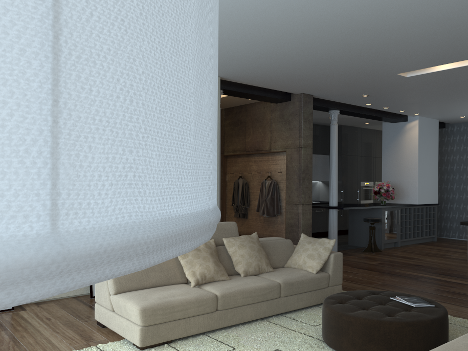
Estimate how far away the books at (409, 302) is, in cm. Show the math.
Endpoints: (390, 298), (434, 305)
True size ≈ 38.3 cm
Size in the image = √((434 - 390)² + (305 - 298)²) = 45 px
Focal length ≈ 450 px
Distance from the camera = focal length × true size / size in the image = 450 × 38.3 / 45 = 383.0 cm
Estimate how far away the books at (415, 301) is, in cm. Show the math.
Endpoints: (391, 298), (433, 305)
True size ≈ 37.5 cm
Size in the image = √((433 - 391)² + (305 - 298)²) = 43 px
Distance from the camera = focal length × true size / size in the image = 450 × 37.5 / 43 = 392.4 cm
